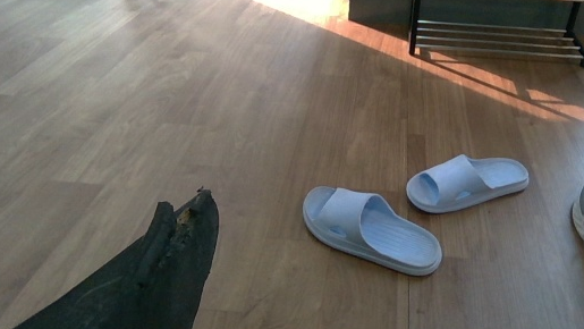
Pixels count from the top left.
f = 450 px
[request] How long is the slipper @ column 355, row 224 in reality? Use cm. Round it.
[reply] 24cm
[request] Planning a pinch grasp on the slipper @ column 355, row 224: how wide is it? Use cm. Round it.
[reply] 10cm
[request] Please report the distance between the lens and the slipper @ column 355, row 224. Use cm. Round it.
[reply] 71cm
